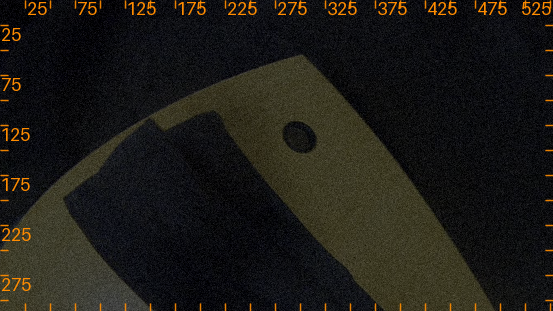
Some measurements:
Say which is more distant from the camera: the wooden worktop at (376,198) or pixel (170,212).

The wooden worktop at (376,198)

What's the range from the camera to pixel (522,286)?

12.6 inches

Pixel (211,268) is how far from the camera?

9.9 inches

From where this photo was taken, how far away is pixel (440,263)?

16.0 inches

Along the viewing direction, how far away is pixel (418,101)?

14.5 inches

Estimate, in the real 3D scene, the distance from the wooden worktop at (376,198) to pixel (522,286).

17.7 inches

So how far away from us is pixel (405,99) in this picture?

15.2 inches

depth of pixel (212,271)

9.8 inches

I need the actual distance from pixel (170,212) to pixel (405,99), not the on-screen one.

15.1 inches

